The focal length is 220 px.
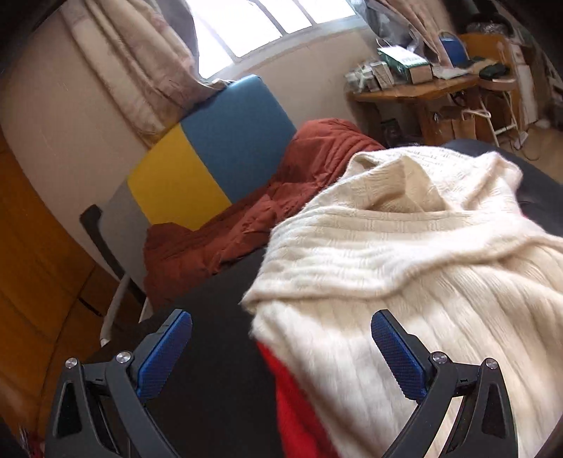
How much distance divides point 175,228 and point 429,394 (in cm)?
90.8

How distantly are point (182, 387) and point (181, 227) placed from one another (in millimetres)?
664

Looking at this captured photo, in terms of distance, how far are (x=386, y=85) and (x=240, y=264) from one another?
98.4 cm

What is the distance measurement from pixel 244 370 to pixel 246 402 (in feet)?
0.148

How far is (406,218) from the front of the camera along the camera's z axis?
0.226m

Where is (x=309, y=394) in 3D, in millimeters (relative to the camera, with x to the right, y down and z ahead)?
(26, 142, 170)

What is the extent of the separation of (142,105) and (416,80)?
47.99 inches

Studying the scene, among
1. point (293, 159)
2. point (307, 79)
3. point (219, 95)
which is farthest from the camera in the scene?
point (307, 79)

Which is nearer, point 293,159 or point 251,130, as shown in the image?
point 293,159

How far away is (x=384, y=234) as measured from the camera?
0.232 meters

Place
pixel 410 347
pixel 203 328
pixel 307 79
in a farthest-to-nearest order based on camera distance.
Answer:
pixel 307 79, pixel 203 328, pixel 410 347

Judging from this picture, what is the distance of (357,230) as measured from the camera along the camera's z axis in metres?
0.251

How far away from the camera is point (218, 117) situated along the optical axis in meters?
0.776

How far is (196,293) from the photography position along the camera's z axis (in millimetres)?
444

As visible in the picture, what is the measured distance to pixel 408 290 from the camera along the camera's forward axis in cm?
17.6

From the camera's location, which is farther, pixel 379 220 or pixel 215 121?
pixel 215 121

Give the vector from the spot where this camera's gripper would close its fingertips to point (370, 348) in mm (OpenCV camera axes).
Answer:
(75, 52, 30)

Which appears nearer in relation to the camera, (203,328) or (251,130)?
(203,328)

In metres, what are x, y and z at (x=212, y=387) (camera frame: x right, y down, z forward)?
(-0.099, 0.204, 0.251)

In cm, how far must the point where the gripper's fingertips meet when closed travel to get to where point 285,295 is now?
11.2

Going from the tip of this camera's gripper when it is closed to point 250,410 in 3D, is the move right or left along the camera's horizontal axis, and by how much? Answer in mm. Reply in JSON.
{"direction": "left", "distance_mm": 39}

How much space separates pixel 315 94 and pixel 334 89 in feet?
0.393

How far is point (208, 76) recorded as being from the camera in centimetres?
82.4

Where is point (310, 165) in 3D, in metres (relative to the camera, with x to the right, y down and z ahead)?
(0.073, -0.198, 0.517)

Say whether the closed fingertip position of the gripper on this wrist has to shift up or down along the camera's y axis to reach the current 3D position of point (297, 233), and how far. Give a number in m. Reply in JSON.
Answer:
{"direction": "up", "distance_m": 0.052}

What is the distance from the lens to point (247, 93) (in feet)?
2.419

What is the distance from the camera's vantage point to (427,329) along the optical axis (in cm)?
14.4
